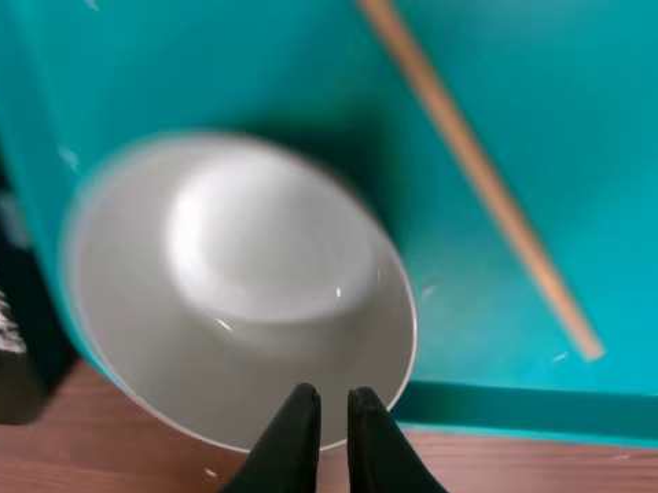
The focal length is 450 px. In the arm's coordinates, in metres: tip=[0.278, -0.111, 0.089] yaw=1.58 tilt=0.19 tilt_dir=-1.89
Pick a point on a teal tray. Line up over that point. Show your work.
Teal tray: at (613, 89)
Where the gripper would land: (372, 254)
Offset right in the picture ~ 0.074 m
Offset up in the picture ~ 0.061 m
Picture right, in the arm's axes = (cos(yaw), sin(yaw)) = (cos(1.58), sin(1.58)) = (-0.009, 1.000)
Picture up, in the arm's axes = (-sin(yaw), cos(yaw)) = (-1.000, -0.009)
Move = offset right * picture right + offset up * picture up = 0.074 * (-0.009, 1.000) + 0.061 * (-1.000, -0.009) = (-0.062, 0.073) m
New position = tip + move = (0.278, -0.111) + (-0.062, 0.073) = (0.216, -0.038) m
Length of the move = sqrt((-0.062)**2 + 0.073**2) = 0.096 m
Lined up to begin with (within 0.02 m)? 0.096 >= 0.02, so no
